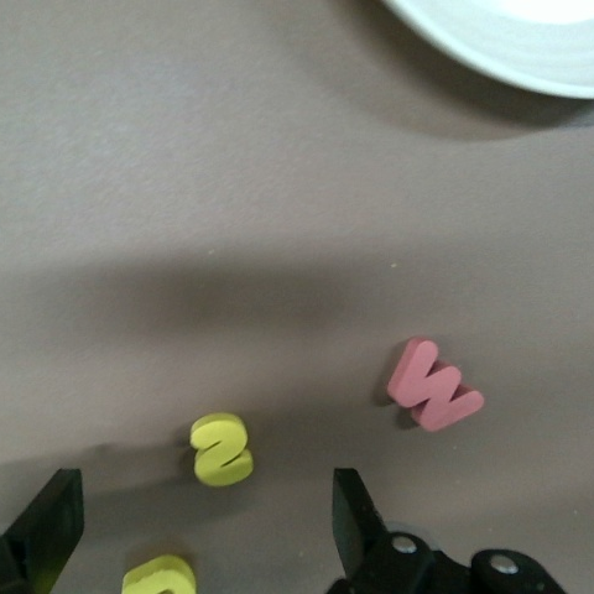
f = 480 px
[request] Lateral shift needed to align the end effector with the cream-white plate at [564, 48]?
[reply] Right by 4.6 in
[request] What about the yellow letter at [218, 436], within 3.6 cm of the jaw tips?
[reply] Yep
